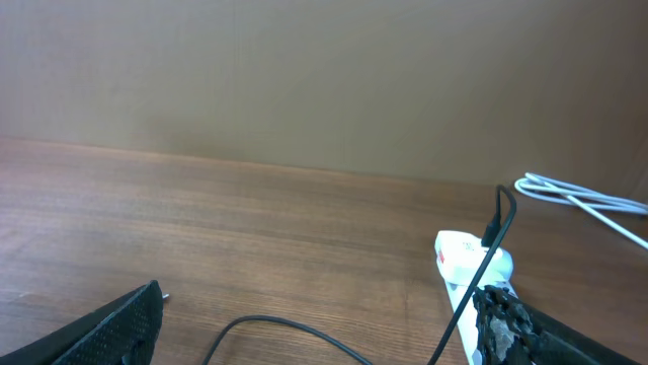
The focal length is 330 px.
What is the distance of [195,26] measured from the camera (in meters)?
0.55

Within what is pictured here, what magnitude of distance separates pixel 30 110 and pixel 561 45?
967 millimetres

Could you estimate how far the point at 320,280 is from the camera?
0.36m

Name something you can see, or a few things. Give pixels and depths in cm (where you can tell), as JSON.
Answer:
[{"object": "socket", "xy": [461, 258], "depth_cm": 33.3}, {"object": "cable", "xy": [295, 324]}]

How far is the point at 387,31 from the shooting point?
0.52 m

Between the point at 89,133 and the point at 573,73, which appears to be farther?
the point at 89,133

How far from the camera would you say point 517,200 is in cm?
57.5

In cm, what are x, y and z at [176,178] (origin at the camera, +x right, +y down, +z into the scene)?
(-24.9, -0.4, 56.5)

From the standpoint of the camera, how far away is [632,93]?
1.708 ft

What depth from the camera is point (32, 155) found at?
2.006 feet

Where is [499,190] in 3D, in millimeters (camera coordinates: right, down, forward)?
(314, 15, 575)

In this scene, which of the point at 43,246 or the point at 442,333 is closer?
the point at 442,333

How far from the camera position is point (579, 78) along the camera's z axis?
1.704 feet

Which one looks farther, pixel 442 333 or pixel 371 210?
pixel 371 210

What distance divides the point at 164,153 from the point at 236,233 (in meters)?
0.33

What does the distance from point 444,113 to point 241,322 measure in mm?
463

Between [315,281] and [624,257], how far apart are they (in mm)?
429

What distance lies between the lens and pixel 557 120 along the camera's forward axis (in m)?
0.55
